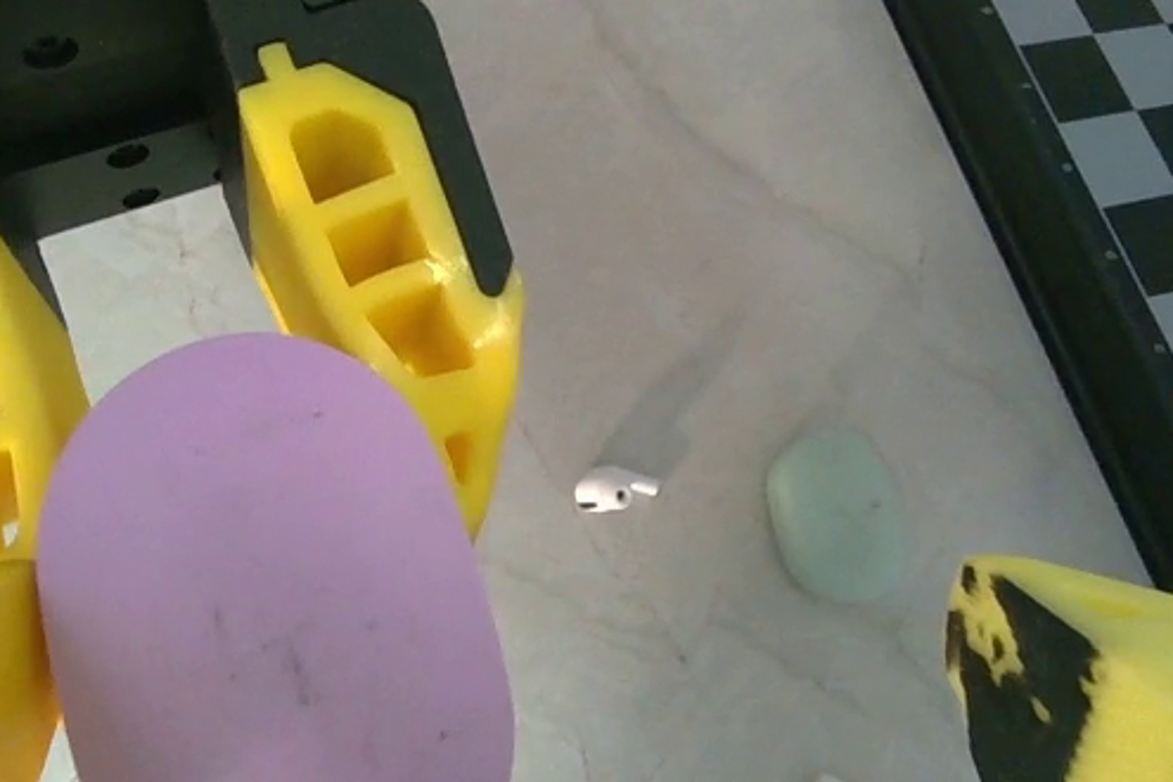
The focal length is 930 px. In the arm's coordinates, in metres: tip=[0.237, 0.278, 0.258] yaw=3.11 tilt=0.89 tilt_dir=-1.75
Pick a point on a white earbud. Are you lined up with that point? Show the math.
White earbud: at (622, 491)
Spot straight below the gripper: (508, 610)
Offset right in the picture ~ 0.085 m
Offset up in the picture ~ 0.055 m
Picture right, in the arm's axes = (cos(yaw), sin(yaw)) = (cos(3.11), sin(3.11)) = (-1.000, 0.032)
Picture up, in the arm's axes = (-sin(yaw), cos(yaw)) = (-0.032, -1.000)
Move = offset right * picture right + offset up * picture up = 0.085 * (-1.000, 0.032) + 0.055 * (-0.032, -1.000) = (-0.087, -0.052) m
New position = tip + move = (0.237, 0.278) + (-0.087, -0.052) = (0.150, 0.226) m
Length of the move = sqrt((-0.087)**2 + (-0.052)**2) = 0.101 m
Lined up (within 0.02 m)? 0.101 >= 0.02, so no
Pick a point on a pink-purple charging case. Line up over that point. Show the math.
Pink-purple charging case: at (280, 598)
Spot straight below the gripper: (508, 610)
Offset right in the picture ~ -0.023 m
Offset up in the picture ~ 0.001 m
Picture right, in the arm's axes = (cos(yaw), sin(yaw)) = (cos(3.11), sin(3.11)) = (-1.000, 0.032)
Picture up, in the arm's axes = (-sin(yaw), cos(yaw)) = (-0.032, -1.000)
Move = offset right * picture right + offset up * picture up = -0.023 * (-1.000, 0.032) + 0.001 * (-0.032, -1.000) = (0.023, -0.002) m
New position = tip + move = (0.237, 0.278) + (0.023, -0.002) = (0.260, 0.276) m
Length of the move = sqrt(0.023**2 + (-0.002)**2) = 0.023 m
Lined up already (within 0.02 m)? 0.023 >= 0.02, so no
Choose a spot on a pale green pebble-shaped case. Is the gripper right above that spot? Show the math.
Pale green pebble-shaped case: at (837, 513)
Spot straight below the gripper: (508, 610)
Offset right in the picture ~ 0.159 m
Offset up in the picture ~ 0.046 m
Picture right, in the arm's axes = (cos(yaw), sin(yaw)) = (cos(3.11), sin(3.11)) = (-1.000, 0.032)
Picture up, in the arm's axes = (-sin(yaw), cos(yaw)) = (-0.032, -1.000)
Move = offset right * picture right + offset up * picture up = 0.159 * (-1.000, 0.032) + 0.046 * (-0.032, -1.000) = (-0.160, -0.041) m
New position = tip + move = (0.237, 0.278) + (-0.160, -0.041) = (0.077, 0.237) m
Length of the move = sqrt((-0.160)**2 + (-0.041)**2) = 0.165 m
Lined up (within 0.02 m)? 0.165 >= 0.02, so no
